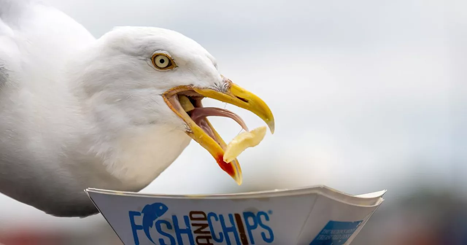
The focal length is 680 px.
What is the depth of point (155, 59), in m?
0.514
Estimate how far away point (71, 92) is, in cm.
52.7
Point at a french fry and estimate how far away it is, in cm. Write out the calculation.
Location: (243, 143)
Endpoints: (223, 159), (265, 127)
Span in the image = sqrt((265 - 223)^2 + (159 - 127)^2) = 53 px
True span ≈ 3.8 cm
Depth = focal length * true span / span in the image = 680 * 3.8 / 53 = 48.8 cm
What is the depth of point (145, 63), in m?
0.515
